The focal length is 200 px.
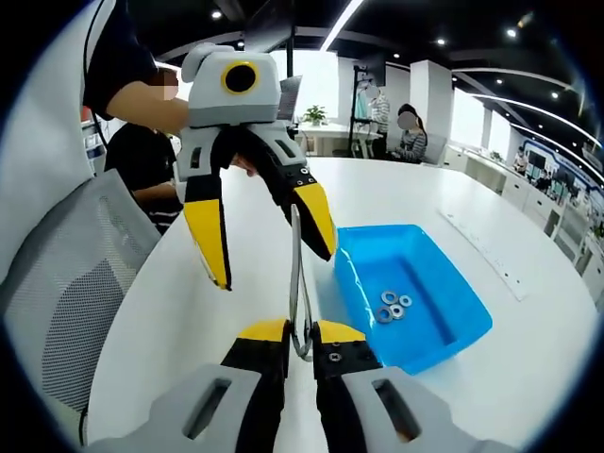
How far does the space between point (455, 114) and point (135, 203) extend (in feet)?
18.556

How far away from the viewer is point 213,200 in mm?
100

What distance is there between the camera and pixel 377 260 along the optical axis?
246 millimetres

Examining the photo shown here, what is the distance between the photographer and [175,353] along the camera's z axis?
0.442 feet

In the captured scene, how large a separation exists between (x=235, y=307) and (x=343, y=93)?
467.9cm

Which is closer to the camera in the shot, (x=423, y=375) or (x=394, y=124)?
(x=423, y=375)

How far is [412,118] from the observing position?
160.7cm

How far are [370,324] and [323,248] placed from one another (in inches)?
2.85

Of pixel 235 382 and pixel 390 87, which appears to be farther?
pixel 390 87

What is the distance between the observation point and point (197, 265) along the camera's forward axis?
0.792 ft

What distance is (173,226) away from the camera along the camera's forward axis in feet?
1.067

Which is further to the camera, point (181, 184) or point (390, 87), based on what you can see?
point (390, 87)

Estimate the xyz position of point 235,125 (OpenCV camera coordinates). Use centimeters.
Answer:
(-5.6, -8.8, 14.3)

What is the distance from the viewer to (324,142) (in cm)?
287.7

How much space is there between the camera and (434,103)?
2.735 metres

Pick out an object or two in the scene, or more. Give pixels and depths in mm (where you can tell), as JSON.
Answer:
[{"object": "tweezers", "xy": [298, 273]}, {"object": "blue container", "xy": [444, 326], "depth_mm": 156}]

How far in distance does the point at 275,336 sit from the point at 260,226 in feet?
0.839

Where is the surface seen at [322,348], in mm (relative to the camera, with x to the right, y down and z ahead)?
(8, 52, 76)
